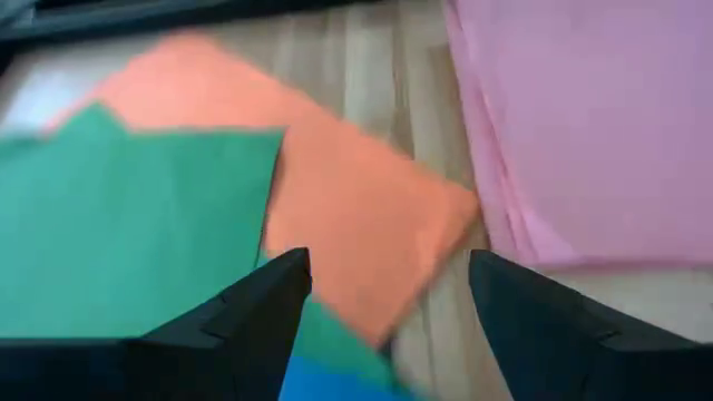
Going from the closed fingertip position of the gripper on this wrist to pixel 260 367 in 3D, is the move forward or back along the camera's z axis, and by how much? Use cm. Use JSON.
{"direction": "back", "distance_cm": 4.6}

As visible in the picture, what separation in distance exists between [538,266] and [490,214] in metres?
0.036

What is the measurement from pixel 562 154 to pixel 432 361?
0.448 ft

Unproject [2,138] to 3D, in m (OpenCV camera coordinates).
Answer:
(-0.277, -0.051, 0.278)

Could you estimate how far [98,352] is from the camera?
34mm

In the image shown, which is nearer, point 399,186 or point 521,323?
point 521,323

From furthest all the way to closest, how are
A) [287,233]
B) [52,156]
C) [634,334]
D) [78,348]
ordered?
[52,156] → [287,233] → [634,334] → [78,348]

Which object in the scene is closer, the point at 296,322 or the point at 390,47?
the point at 296,322

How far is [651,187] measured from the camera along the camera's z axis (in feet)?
0.617

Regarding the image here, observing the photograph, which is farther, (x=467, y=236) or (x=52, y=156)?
(x=52, y=156)

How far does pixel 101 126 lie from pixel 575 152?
327 mm

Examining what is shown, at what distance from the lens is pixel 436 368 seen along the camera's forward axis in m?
0.167

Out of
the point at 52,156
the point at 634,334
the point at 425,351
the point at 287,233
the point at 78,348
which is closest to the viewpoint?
the point at 78,348

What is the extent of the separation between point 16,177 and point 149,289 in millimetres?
153

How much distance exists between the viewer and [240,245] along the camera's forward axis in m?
0.208

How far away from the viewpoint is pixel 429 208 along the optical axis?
0.204 meters

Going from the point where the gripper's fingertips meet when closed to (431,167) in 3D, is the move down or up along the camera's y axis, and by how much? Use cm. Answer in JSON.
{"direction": "up", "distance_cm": 4.1}

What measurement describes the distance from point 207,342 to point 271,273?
0.101ft

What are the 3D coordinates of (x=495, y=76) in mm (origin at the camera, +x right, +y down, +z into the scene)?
(91, -86, 241)

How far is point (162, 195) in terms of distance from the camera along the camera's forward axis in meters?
0.232

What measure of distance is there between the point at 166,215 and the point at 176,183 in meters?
0.023

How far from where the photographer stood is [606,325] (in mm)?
61

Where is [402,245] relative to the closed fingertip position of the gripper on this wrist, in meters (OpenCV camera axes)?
(0.013, 0.004, 0.087)

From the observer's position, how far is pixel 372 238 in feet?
0.658

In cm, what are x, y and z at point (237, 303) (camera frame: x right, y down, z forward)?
(-2.3, 1.9, 6.9)

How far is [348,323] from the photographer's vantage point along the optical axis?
0.180m

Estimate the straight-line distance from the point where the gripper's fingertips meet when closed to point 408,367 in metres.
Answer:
0.084
